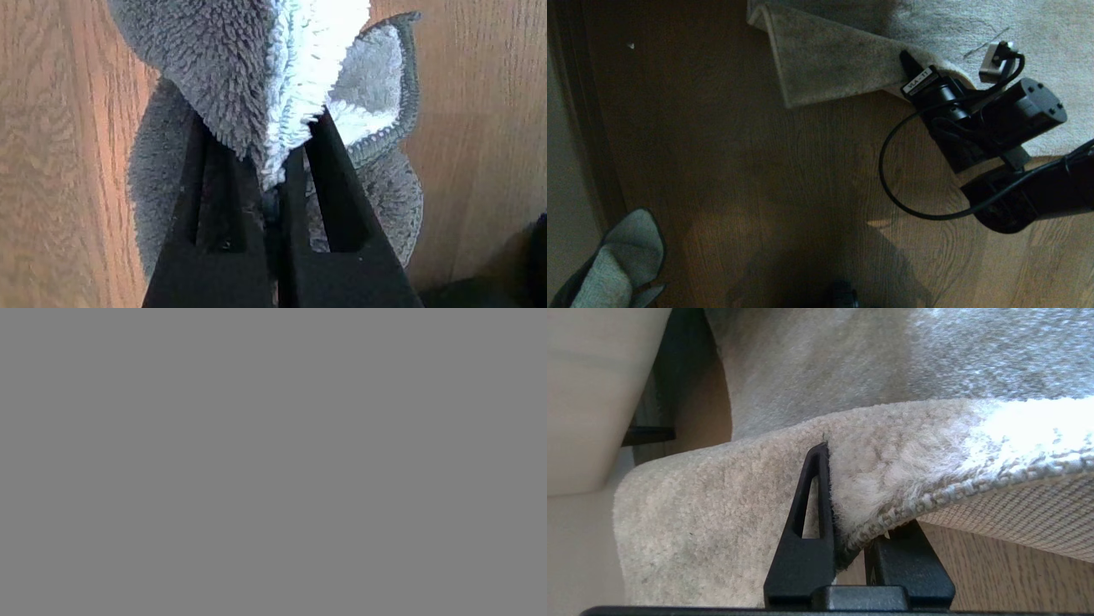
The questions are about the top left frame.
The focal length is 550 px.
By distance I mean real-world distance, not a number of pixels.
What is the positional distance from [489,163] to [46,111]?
0.410 m

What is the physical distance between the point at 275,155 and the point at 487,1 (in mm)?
415

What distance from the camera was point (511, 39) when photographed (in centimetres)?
47.4

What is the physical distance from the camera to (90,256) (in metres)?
0.556

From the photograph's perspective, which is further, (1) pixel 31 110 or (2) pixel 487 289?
(2) pixel 487 289

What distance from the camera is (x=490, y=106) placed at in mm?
503

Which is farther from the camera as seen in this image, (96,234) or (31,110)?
(96,234)

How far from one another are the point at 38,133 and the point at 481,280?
450 millimetres

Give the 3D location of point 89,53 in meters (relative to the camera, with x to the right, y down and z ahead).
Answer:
(-0.158, -0.086, 0.449)

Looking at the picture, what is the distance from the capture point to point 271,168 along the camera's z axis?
0.101 m

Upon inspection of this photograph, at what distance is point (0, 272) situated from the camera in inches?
21.97

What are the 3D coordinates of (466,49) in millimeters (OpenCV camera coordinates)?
(161, -89, 476)

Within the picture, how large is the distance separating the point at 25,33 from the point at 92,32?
58 millimetres

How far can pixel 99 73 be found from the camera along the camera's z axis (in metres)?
0.458

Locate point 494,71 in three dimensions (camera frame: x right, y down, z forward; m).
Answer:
(0.187, -0.072, 0.487)

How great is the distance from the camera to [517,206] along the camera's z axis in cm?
55.6

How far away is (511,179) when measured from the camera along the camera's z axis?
1.775 feet

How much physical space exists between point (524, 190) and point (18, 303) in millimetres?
533

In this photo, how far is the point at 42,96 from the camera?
18.27 inches

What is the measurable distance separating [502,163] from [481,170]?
20 mm
